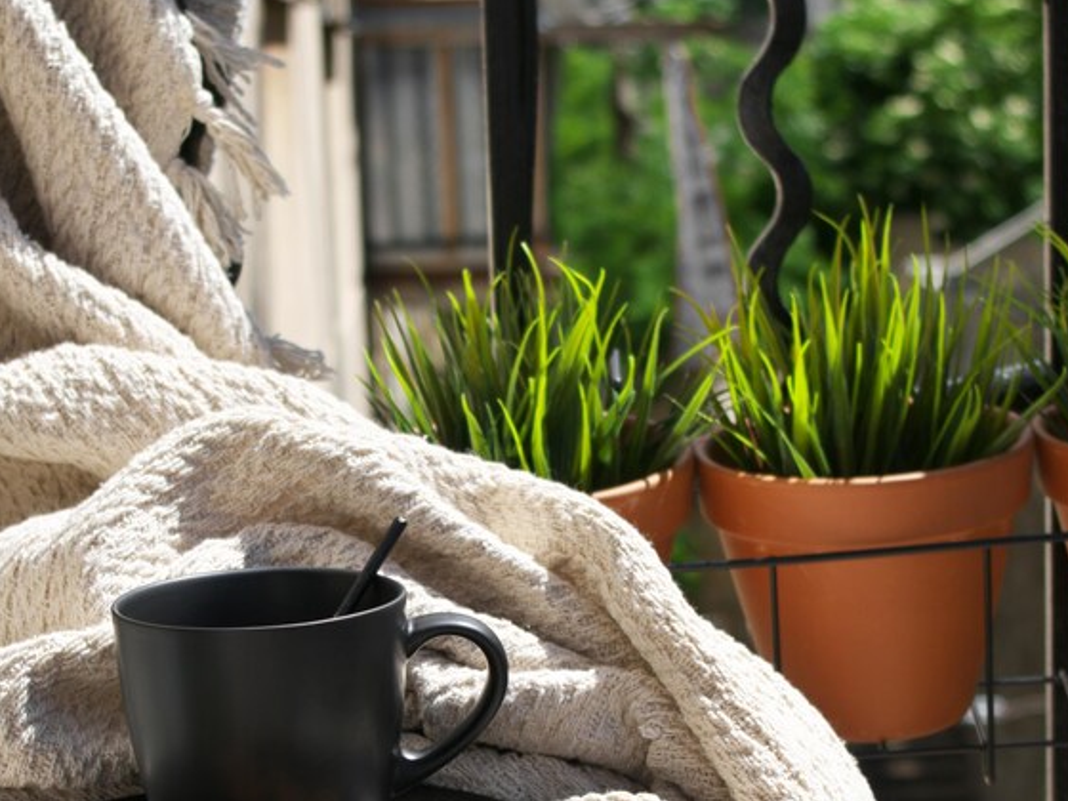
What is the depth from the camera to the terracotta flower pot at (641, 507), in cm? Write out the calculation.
Opposite edges: (591, 495), (691, 454)
Physical span across the line of sight ≈ 7.1 cm
Span in the image = √((691 − 591)² + (495 − 454)²) = 108 px
Focal length ≈ 2240 px
Depth = focal length × physical span / span in the image = 2240 × 7.1 / 108 = 147.3 cm
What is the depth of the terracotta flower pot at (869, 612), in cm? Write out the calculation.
Opposite edges: (699, 492), (1031, 492)
Physical span across the line of sight ≈ 21.4 cm
Span in the image = 1031 − 699 = 332 px
Depth = focal length × physical span / span in the image = 2240 × 21.4 / 332 = 144.4 cm
